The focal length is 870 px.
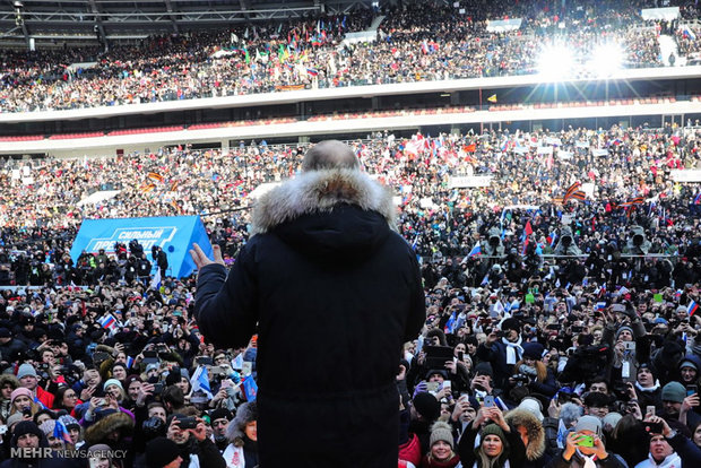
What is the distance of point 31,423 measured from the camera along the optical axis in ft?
18.3

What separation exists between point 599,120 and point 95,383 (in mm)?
42615

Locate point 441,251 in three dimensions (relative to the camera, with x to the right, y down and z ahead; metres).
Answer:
(2.64, 0.51, 25.12)

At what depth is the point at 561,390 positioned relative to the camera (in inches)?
286

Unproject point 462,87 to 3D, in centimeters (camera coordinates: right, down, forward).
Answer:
(627, -817, 4825)

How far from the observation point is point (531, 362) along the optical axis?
8.70 meters

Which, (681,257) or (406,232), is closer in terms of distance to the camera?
(681,257)

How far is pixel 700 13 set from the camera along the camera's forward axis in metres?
47.3

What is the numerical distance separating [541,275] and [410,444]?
16.2 metres

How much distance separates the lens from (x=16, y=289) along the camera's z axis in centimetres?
2517

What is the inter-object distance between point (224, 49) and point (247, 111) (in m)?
4.96

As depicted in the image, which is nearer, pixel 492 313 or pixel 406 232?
pixel 492 313

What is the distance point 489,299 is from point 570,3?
125 ft

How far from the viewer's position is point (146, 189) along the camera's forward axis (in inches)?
1626

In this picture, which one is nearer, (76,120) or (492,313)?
(492,313)

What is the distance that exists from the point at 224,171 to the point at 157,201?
4.58 metres

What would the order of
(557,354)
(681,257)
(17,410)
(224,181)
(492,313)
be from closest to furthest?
1. (17,410)
2. (557,354)
3. (492,313)
4. (681,257)
5. (224,181)

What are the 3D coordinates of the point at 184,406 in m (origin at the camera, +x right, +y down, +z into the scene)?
(-1.32, 1.37, 6.88)

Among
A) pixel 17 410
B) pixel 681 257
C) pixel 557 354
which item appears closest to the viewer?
pixel 17 410

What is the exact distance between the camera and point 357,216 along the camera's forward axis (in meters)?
2.68

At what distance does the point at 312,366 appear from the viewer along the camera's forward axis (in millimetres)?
2660

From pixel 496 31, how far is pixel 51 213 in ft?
88.0

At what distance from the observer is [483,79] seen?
47.7m
